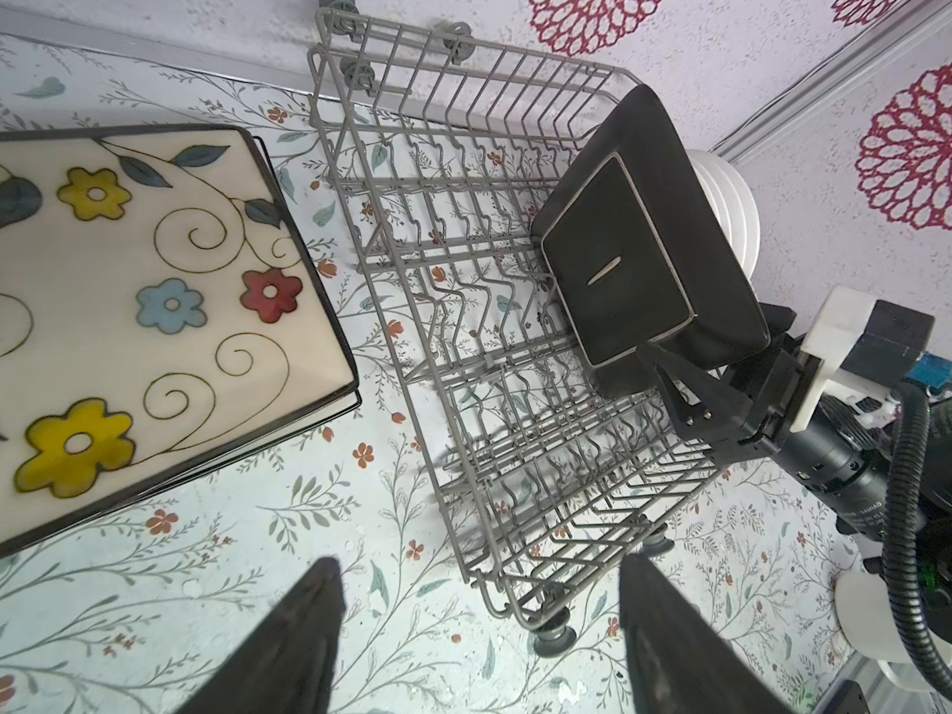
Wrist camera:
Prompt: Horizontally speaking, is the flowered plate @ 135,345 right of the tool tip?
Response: Nope.

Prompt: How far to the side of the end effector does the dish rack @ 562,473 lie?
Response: Right: 7.6 cm.

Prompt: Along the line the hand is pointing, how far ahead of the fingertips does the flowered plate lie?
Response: 16.6 cm.

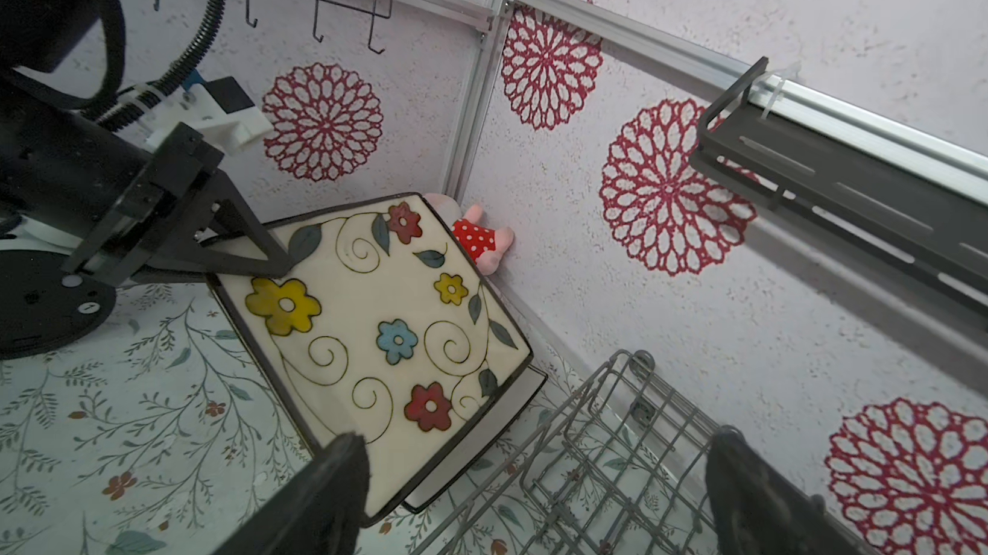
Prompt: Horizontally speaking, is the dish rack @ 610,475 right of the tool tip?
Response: Yep.

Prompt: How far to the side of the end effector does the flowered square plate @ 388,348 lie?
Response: Left: 11.6 cm.

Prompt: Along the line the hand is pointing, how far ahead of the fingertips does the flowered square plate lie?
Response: 18.6 cm.

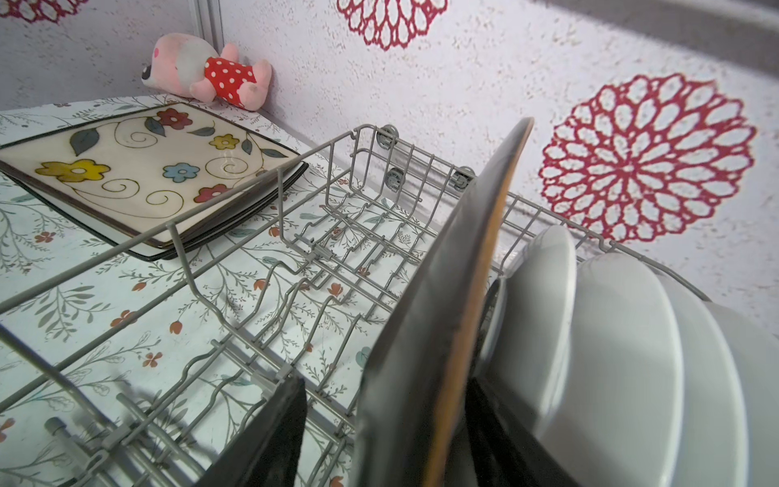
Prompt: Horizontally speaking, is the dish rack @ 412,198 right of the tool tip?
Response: Yep.

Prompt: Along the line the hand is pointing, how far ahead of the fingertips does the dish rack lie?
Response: 34.2 cm.

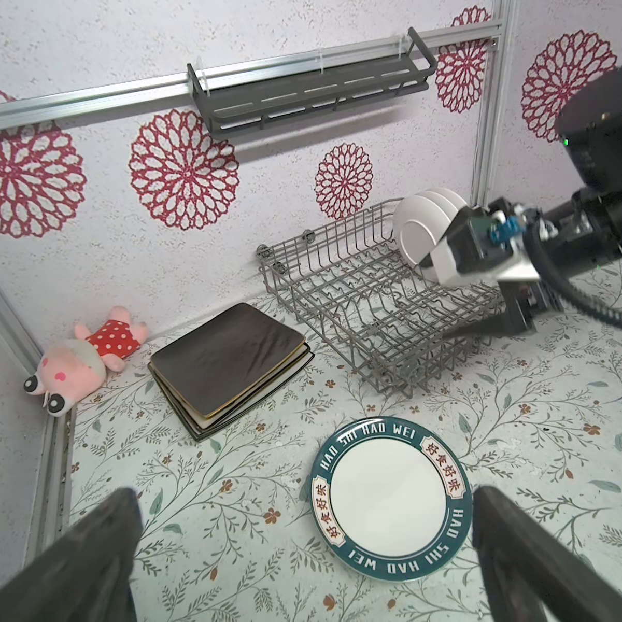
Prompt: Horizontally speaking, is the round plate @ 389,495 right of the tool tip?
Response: Yep.

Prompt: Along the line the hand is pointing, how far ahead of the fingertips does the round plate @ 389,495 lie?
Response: 20.9 cm.

